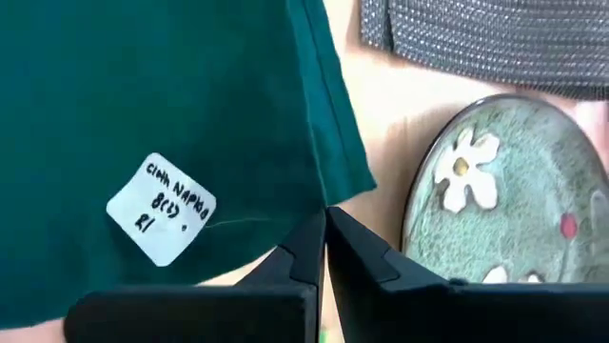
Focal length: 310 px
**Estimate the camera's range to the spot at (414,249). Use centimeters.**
approx. 19.0 centimeters

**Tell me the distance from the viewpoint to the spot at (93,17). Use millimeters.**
approx. 140 millimeters

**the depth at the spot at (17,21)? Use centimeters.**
approx. 13.3 centimeters

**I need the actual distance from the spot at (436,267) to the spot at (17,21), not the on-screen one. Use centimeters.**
approx. 25.7 centimeters

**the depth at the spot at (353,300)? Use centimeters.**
approx. 7.0 centimeters

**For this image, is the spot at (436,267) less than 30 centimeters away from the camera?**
yes

